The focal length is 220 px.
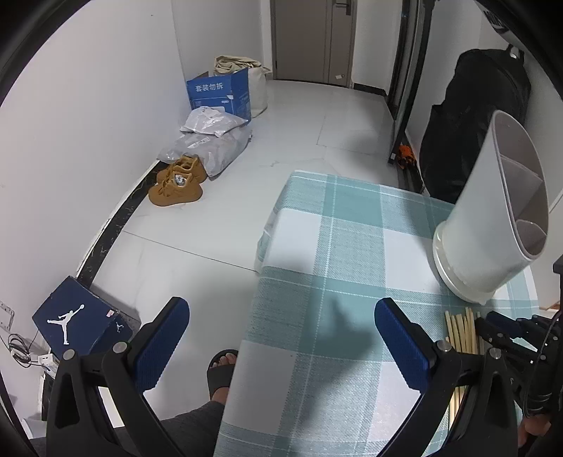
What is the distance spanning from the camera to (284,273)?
196mm

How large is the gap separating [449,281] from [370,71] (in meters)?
2.403

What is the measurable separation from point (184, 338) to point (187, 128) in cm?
99.6

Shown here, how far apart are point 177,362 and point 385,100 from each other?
2.475m

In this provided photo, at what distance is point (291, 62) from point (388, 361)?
2572 mm

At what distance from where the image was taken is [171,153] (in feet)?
2.901

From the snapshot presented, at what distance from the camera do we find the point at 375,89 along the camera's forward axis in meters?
1.722

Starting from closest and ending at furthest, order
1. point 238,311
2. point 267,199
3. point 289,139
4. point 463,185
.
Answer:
1. point 463,185
2. point 238,311
3. point 267,199
4. point 289,139

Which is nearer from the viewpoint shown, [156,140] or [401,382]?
[401,382]

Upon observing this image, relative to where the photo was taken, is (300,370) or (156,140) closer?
(300,370)

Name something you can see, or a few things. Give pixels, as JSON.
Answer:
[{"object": "black bag", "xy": [472, 119]}, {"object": "blue shoe box", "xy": [81, 320]}]

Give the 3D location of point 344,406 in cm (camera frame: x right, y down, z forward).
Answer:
(4.9, 13.0, 12.7)

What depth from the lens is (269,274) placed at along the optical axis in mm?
196

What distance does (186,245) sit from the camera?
721mm

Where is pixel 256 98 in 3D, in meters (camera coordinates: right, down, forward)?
(-0.157, -0.925, 1.190)

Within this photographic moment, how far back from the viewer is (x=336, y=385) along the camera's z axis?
5.45 inches

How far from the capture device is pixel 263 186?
881 millimetres

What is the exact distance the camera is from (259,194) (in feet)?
2.794
